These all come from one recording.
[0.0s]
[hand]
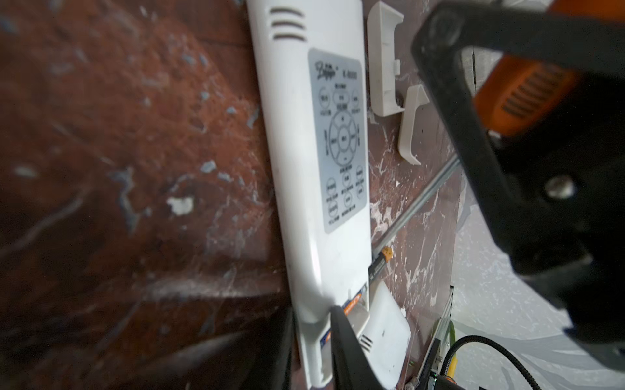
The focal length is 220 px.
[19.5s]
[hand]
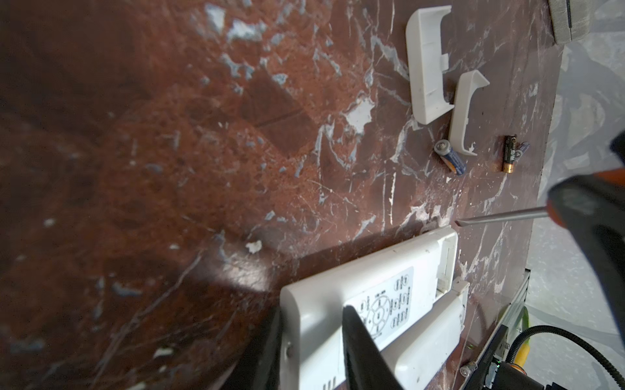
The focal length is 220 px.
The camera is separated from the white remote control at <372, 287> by 10.7 cm.
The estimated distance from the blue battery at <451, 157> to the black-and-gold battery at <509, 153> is 16.7 cm.
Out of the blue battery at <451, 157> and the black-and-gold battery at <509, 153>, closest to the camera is the blue battery.
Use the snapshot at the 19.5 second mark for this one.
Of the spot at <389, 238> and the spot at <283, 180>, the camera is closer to the spot at <283, 180>.
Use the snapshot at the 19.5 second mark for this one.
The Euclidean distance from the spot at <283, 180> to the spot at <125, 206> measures 5.0 cm.
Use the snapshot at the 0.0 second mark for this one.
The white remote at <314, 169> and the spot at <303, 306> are 5.2 cm apart.
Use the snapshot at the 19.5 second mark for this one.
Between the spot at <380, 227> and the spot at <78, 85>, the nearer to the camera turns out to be the spot at <78, 85>.
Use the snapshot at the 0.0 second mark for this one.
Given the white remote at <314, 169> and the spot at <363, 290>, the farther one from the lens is the spot at <363, 290>.
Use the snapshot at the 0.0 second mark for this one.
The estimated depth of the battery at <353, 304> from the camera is 11.2 cm.
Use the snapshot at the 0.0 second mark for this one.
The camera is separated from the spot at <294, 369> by 10.4 cm.
